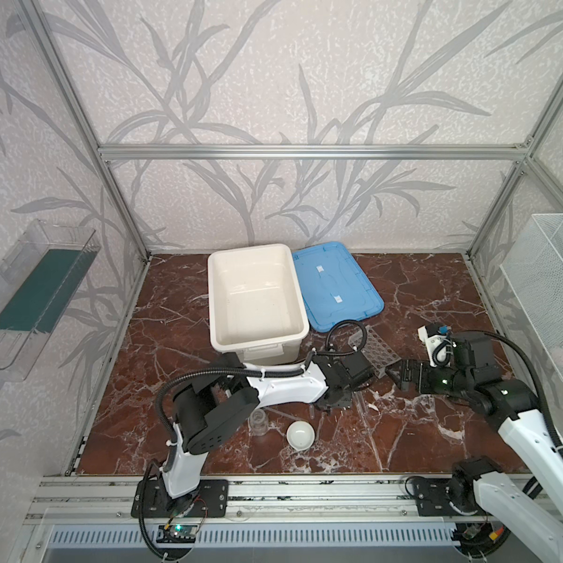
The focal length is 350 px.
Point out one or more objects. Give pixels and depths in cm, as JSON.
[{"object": "white plastic bin", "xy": [258, 314], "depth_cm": 106.6}, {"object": "blue plastic lid", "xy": [336, 291], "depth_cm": 112.0}]
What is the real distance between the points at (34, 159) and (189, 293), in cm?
52.9
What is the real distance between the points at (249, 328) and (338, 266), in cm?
37.6
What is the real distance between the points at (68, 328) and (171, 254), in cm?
44.1
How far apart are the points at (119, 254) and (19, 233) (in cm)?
40.9
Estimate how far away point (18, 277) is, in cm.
70.9
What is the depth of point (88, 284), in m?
0.961
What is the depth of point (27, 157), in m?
0.742
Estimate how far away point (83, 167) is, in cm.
93.5
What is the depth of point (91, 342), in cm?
97.6
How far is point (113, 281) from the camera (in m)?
1.094
